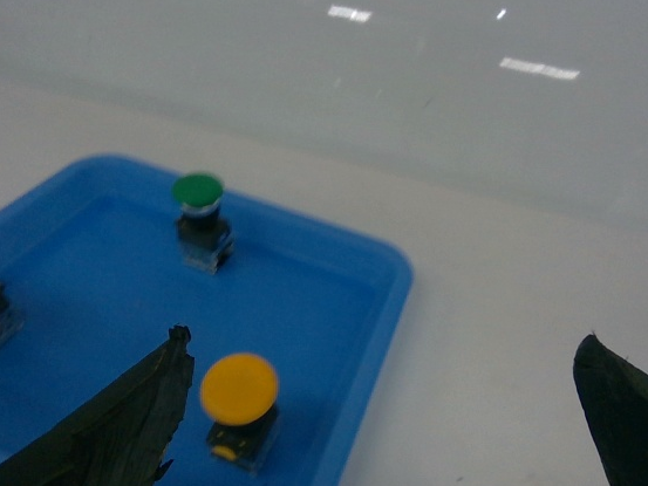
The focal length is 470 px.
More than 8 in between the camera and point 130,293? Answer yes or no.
yes
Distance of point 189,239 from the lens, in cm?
It's about 36.5 cm away.
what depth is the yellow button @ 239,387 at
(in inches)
Somewhere near 9.4 in.
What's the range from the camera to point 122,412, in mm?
I'd say 76 mm.
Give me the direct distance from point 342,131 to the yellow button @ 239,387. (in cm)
Best guess: 36.6 cm.
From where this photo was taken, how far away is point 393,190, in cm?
52.1 cm or so.
